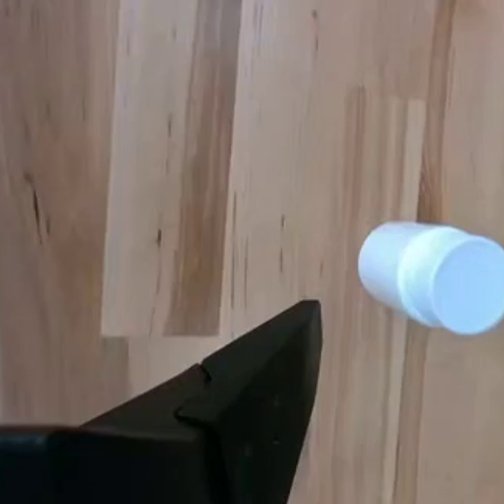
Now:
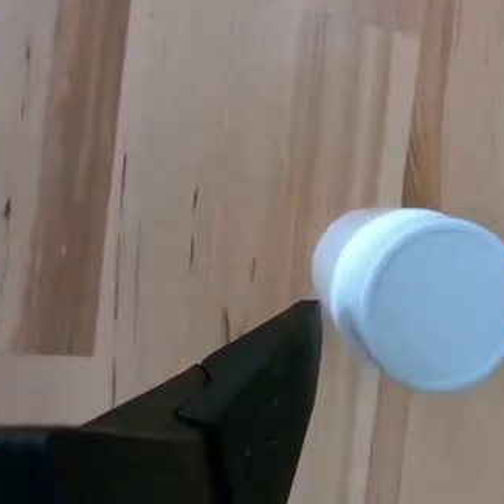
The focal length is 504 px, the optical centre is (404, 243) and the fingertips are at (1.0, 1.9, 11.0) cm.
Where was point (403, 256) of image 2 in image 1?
[448, 264]
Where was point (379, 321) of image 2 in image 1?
[438, 307]
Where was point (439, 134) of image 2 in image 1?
[440, 166]
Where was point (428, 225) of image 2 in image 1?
[461, 243]
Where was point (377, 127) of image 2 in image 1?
[399, 165]
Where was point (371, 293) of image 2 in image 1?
[433, 290]
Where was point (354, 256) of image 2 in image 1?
[415, 264]
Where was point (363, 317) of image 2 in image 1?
[432, 299]
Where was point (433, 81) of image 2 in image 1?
[435, 131]
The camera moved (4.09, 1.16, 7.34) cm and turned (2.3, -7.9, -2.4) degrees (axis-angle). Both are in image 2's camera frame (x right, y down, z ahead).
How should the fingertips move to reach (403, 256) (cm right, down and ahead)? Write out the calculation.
Match in image 1: (448, 264)
Lens distortion: small
With the camera's turn undone = (448, 264) rotated by (-2.3, 7.9, 2.4) degrees = (518, 288)
Shift in x = 518 - 403 = 115 px
Pixels from centre = 518 - 404 = 114 px
Depth = (focal length · move right - pixels from centre · move ahead) / shift = (504 · 4.09 - 114 · 7.34) / 115 = (2061.36 - 836.76) / 115 = 1224.6 / 115 = 10.6 cm
Right of the camera = (x - centre x) · depth / focal length = (403 - 404) · 10.6 / 504 = 0.0 cm
Down from the camera = (y - centre y) · depth / focal length = (256 - 243) · 10.6 / 504 = 0.3 cm
Offset = (right, down, depth) - fingertips = (0.0, 0.3, 10.6) - (1.0, 1.9, 11.0) = (-1.0, -1.6, -0.4) cm
Is that point where the fingertips would close? maybe
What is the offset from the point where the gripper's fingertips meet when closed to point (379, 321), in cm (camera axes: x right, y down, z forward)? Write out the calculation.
Match in image 1: (438, 307)
Lens distortion: small
With the camera's turn undone = (438, 307) rotated by (-2.3, 7.9, 2.4) degrees = (506, 332)
Shift in x = 506 - 379 = 127 px
Pixels from centre = 506 - 404 = 102 px
Depth = (focal length · move right - pixels from centre · move ahead) / shift = (504 · 4.09 - 102 · 7.34) / 127 = (2061.36 - 748.68) / 127 = 1312.68 / 127 = 10.3 cm
Right of the camera = (x - centre x) · depth / focal length = (379 - 404) · 10.3 / 504 = -0.5 cm
Down from the camera = (y - centre y) · depth / focal length = (321 - 243) · 10.3 / 504 = 1.6 cm
Offset = (right, down, depth) - fingertips = (-0.5, 1.6, 10.3) - (1.0, 1.9, 11.0) = (-1.5, -0.3, -0.7) cm
Is that point where the fingertips would close? yes
